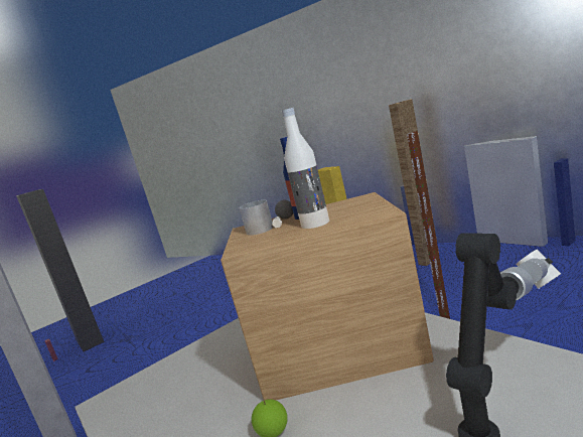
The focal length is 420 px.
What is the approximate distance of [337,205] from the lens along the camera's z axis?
124.9cm

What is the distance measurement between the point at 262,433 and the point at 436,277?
79.70 inches

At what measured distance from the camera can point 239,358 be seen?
1334mm

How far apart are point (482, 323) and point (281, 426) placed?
1.611 ft

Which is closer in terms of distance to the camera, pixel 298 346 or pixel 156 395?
pixel 298 346

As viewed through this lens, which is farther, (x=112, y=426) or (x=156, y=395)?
(x=156, y=395)

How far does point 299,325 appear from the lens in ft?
3.432

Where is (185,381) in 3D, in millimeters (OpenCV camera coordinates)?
(-324, 500, 1285)

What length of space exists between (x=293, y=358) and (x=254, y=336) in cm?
11.7

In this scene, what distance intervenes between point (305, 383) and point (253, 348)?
16.6 cm

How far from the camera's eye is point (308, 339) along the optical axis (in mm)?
1056

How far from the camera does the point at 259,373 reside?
1.071 m

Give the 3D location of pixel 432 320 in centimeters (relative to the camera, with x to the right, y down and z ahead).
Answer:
(42.4, 30.9, 127.4)

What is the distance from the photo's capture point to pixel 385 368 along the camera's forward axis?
3.553 feet

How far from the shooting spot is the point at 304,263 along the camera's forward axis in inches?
39.79

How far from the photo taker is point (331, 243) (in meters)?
1.002

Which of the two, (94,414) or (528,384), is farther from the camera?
(94,414)
